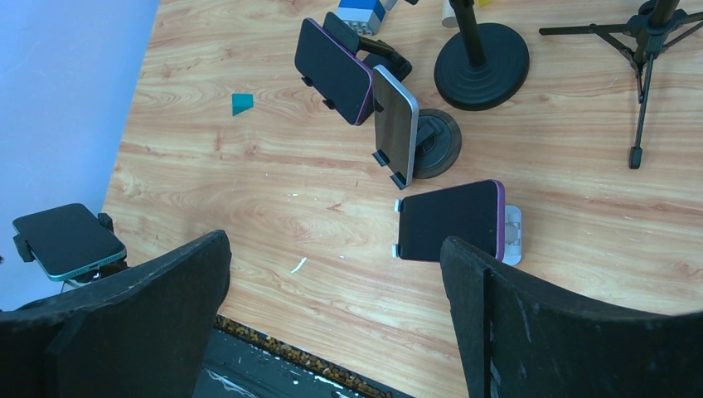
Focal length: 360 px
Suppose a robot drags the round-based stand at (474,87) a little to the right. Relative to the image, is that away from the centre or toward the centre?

away from the centre

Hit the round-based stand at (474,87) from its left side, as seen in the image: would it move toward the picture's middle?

no

